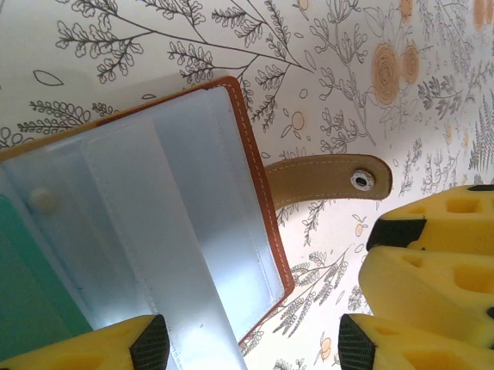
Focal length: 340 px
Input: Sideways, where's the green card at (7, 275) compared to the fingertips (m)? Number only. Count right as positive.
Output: -0.059
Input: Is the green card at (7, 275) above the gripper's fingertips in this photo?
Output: yes
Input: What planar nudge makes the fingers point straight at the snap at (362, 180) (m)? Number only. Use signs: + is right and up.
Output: 0.044, 0.024
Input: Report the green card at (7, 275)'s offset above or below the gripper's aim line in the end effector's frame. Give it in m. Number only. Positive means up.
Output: 0.022
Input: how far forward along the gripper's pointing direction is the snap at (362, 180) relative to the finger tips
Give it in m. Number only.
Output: 0.055
